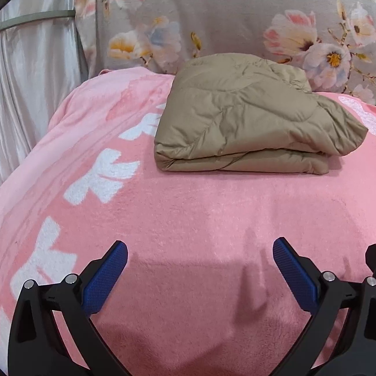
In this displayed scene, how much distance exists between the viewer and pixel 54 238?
155 mm

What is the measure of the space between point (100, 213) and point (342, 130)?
0.985 ft

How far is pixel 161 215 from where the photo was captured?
0.171 m

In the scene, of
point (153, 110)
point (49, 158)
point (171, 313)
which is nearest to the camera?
point (171, 313)

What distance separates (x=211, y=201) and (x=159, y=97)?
1.285 ft

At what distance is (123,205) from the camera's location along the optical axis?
0.185m

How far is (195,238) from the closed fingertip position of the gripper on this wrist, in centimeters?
2.0

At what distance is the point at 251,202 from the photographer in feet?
0.551

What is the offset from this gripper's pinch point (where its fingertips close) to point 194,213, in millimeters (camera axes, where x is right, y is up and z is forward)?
(-2, 10, 38)

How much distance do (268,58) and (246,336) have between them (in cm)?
64.1

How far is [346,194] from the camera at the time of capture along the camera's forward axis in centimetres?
15.1

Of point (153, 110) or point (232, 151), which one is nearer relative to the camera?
point (232, 151)

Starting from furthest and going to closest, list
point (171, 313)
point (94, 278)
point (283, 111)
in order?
point (283, 111) → point (171, 313) → point (94, 278)

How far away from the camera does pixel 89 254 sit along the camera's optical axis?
143 millimetres

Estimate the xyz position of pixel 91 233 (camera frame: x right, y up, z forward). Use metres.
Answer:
(-0.101, -0.046, 0.161)

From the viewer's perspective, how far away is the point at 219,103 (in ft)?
0.584

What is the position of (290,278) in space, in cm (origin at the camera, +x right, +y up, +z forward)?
(5.5, -5.0, 7.7)

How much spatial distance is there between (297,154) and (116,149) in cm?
26.2

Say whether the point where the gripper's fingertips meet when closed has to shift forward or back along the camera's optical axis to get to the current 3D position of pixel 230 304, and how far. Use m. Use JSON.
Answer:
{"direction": "back", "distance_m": 0.026}

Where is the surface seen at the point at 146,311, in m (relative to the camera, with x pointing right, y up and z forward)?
(-0.032, -0.091, 0.106)

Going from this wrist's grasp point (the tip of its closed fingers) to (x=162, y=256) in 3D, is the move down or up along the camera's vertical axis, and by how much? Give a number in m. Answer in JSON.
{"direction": "down", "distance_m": 0.022}

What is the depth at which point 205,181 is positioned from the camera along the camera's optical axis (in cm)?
19.8

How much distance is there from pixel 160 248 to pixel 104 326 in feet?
0.280

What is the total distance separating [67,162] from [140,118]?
182 mm

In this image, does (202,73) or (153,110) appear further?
(153,110)

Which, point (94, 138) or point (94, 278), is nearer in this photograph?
point (94, 278)

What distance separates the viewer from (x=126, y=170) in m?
0.231
